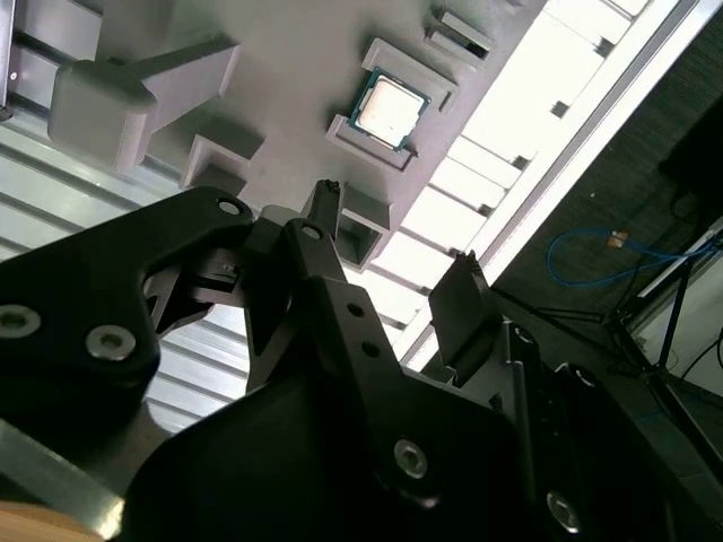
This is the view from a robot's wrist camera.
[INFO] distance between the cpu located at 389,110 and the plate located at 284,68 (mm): 68
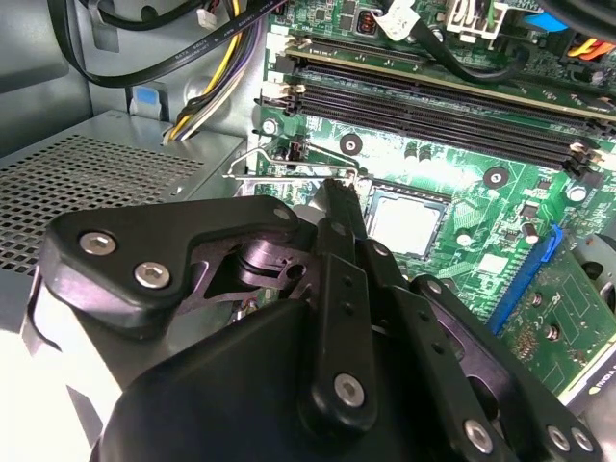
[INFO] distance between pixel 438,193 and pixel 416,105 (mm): 50
